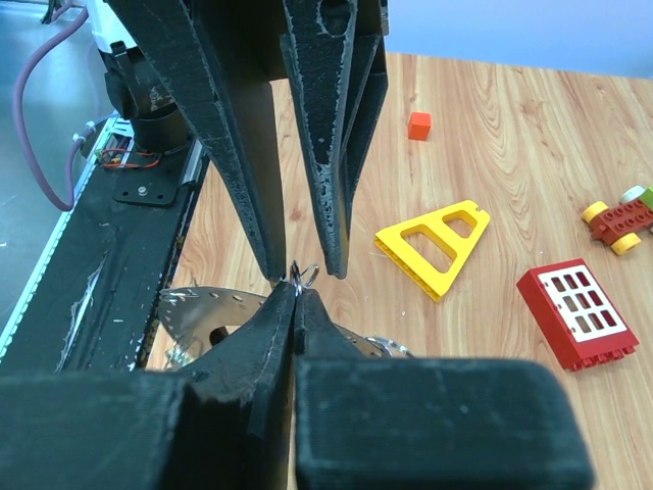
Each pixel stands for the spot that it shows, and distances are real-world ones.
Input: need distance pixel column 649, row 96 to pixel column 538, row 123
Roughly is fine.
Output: 0.21 metres
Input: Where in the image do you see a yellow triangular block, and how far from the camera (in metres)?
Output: column 432, row 240, 0.49 metres
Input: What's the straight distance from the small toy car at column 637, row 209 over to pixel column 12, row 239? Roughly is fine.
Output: 0.69 metres
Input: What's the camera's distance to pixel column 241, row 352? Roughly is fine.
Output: 0.09 metres
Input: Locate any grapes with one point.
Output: no grapes visible
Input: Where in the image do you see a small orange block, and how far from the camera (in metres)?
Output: column 418, row 125, 0.57 metres
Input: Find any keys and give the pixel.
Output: no keys visible
